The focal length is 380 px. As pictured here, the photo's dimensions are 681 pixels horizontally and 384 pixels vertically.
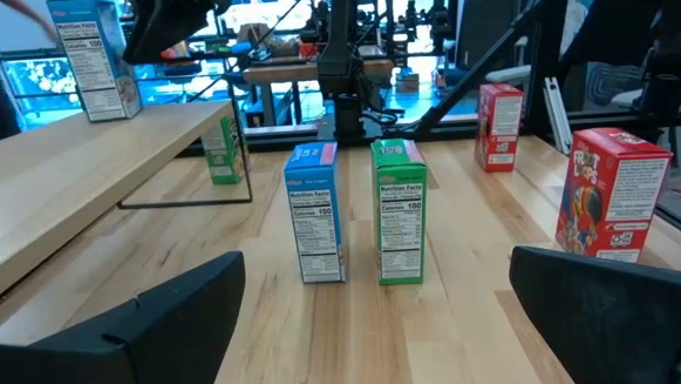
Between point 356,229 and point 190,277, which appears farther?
point 356,229

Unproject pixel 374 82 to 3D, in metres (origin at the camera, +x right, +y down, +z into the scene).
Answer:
(0.070, -0.225, 0.790)

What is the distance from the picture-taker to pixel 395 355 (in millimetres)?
310

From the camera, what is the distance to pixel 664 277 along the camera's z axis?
0.221ft

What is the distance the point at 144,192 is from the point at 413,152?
1.639 ft

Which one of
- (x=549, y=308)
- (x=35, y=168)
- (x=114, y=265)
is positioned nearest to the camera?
(x=549, y=308)

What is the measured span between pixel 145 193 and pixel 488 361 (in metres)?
0.580

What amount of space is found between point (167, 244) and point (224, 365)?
23.2cm

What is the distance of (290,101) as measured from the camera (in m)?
3.289

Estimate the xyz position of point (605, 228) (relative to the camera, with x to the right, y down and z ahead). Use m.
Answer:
(0.245, 0.034, 0.346)

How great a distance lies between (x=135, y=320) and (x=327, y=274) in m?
0.323

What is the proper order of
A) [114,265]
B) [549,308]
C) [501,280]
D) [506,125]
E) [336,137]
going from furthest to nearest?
[336,137]
[506,125]
[114,265]
[501,280]
[549,308]

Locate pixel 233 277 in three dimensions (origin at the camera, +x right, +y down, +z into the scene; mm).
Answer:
(-28, 22, 99)

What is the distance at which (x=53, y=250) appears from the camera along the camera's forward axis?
202 millimetres

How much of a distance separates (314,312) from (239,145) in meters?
0.367

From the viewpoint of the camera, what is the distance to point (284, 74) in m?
2.406

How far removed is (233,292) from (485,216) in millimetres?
448

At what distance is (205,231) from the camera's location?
20.06 inches

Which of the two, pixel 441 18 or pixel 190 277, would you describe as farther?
pixel 441 18

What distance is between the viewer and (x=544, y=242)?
0.429 m

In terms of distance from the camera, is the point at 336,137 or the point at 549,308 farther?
the point at 336,137

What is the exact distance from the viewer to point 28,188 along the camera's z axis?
0.261 meters

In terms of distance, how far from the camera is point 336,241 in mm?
367
